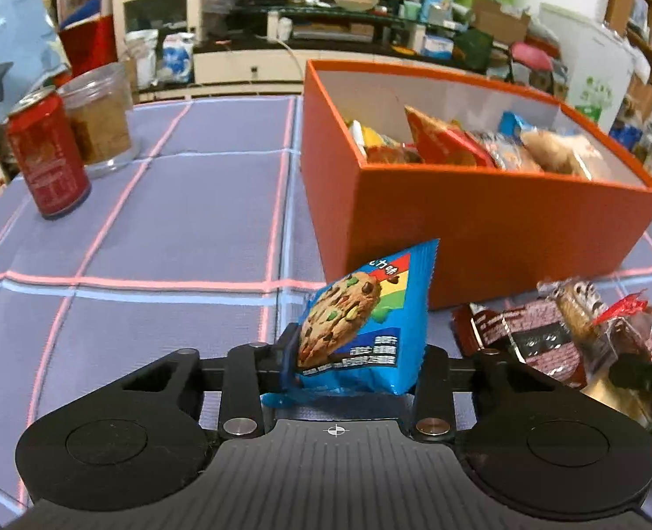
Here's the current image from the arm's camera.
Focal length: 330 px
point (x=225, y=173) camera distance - 28.1 cm.
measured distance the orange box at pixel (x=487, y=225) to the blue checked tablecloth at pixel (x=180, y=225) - 21.0 cm.
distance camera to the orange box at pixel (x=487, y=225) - 14.1 cm.
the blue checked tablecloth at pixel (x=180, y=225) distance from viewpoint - 23.3 cm.
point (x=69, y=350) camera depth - 15.4 cm.
